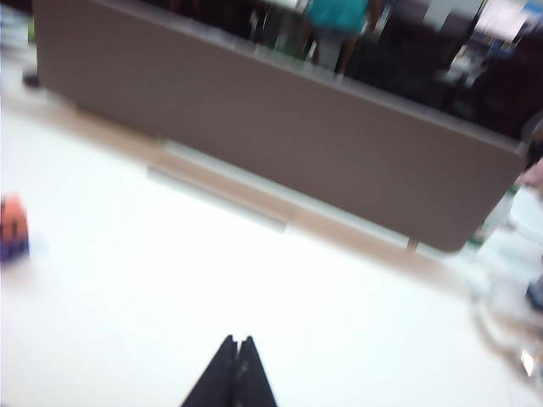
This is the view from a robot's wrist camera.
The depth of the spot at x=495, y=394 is 710 millimeters.
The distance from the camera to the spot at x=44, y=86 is 1073 millimeters.
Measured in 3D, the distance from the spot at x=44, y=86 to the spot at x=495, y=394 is 1296 millimeters.
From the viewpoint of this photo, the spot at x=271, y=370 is 624 millimeters away.
